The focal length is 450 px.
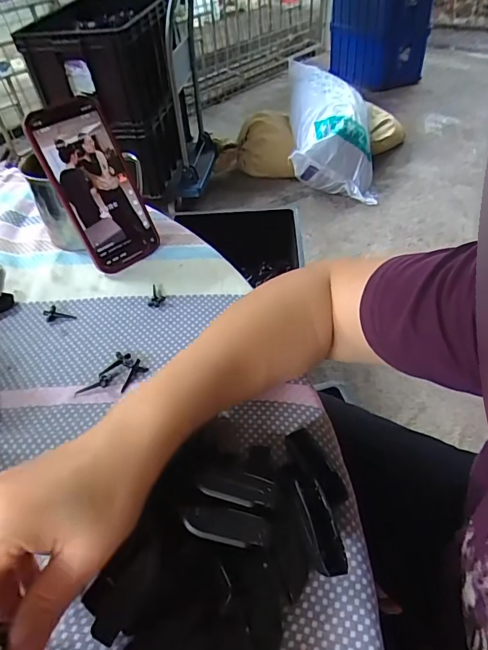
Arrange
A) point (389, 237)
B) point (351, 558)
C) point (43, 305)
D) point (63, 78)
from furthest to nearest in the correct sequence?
point (389, 237) > point (63, 78) > point (43, 305) > point (351, 558)

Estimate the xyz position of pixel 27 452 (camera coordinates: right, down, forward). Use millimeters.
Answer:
(-157, 92, 324)

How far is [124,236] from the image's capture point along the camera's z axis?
18.55 inches

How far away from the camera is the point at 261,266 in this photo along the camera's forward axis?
1595mm

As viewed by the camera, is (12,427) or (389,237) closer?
(12,427)

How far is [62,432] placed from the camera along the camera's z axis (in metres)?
0.335

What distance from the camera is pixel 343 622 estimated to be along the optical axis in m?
0.243

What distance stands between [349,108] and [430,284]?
2.092 meters

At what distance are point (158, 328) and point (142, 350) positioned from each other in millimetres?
27

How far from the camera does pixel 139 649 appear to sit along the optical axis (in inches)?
9.07

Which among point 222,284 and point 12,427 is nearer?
point 12,427

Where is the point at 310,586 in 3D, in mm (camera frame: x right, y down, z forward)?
(38, 150, 256)

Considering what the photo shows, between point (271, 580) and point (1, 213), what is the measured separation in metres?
0.543

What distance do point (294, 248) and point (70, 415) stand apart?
4.337 feet

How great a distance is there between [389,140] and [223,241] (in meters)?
1.431

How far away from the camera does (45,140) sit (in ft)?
1.361

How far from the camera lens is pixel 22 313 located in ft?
1.422

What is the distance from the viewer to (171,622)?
240 mm

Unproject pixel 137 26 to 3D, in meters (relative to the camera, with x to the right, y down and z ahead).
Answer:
(-0.398, -1.114, 1.667)

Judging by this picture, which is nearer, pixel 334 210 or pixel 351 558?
pixel 351 558

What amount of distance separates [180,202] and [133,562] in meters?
1.974

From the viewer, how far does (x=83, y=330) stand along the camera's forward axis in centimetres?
41.2

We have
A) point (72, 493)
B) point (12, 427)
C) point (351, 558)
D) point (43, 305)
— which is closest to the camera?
point (72, 493)
